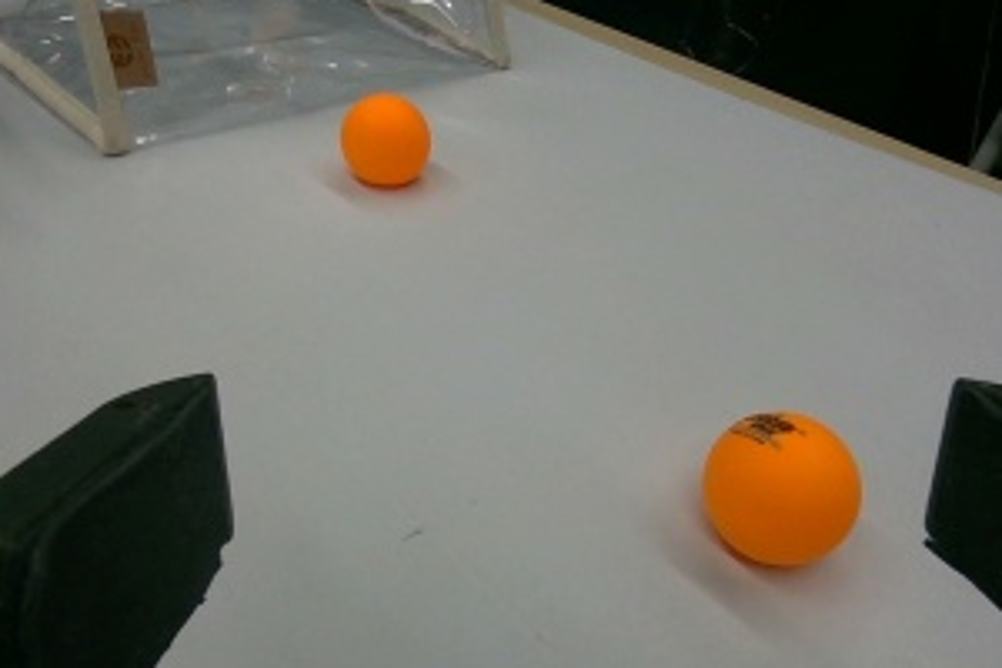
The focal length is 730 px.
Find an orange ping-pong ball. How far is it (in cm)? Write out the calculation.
Position in the image: (779, 465)
Edge pixels: (706, 489), (860, 489)
Size in pixels = 860 − 706 = 154 px
Actual size ≈ 3.8 cm
Depth = focal length × actual size / size in pixels = 730 × 3.8 / 154 = 18.0 cm
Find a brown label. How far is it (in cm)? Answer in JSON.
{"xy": [125, 28], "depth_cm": 31.1}
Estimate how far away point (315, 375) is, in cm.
23.4
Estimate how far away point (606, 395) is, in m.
0.24
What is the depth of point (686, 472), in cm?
22.1
